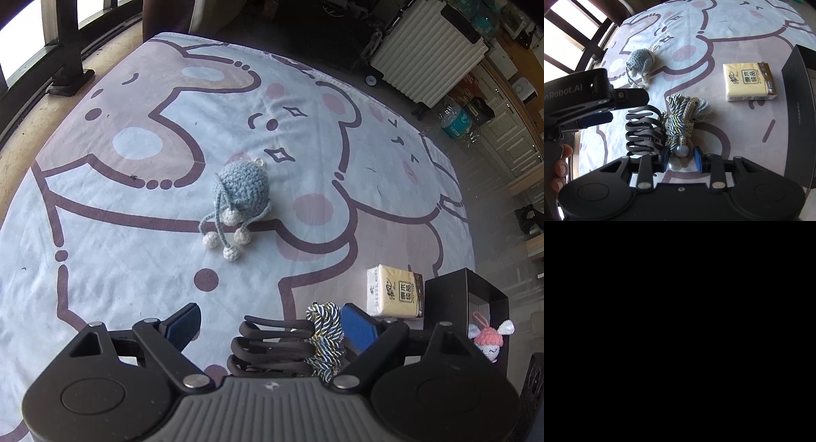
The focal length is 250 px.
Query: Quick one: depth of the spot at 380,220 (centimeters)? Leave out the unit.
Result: 30.9
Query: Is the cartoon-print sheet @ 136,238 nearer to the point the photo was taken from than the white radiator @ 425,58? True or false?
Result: true
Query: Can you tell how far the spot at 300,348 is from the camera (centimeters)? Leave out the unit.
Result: 17.0
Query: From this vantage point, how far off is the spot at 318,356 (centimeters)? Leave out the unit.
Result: 18.4
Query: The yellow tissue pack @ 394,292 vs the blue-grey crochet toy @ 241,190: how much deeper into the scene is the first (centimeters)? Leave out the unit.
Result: 4.4
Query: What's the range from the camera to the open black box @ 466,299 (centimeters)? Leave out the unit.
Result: 22.7
